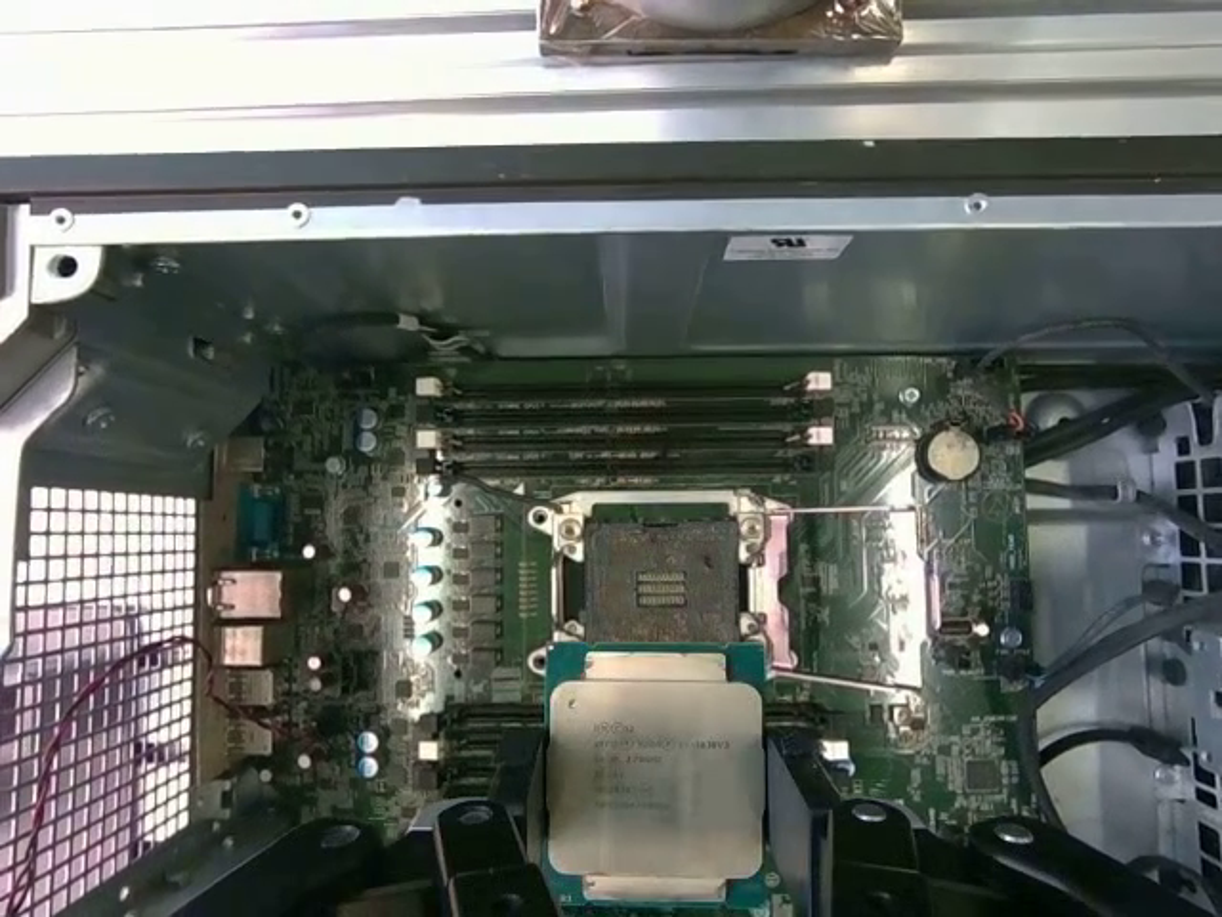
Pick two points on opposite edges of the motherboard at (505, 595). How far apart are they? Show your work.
Real size ~ 30.5 cm
Edge pixels: (210, 597), (1030, 594)
Apparent size = sqrt((1030 - 210)**2 + (597 - 594)**2) = 820 px
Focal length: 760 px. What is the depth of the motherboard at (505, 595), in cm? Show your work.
Distance = focal length * real size / apparent size = 760 * 30.5 / 820 = 28.3 cm
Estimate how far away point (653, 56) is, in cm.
33.0
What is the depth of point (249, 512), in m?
0.291
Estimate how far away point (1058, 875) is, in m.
0.096
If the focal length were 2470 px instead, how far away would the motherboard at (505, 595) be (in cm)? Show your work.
Distance = focal length * real size / apparent size = 2470 * 30.5 / 820 = 91.9 cm
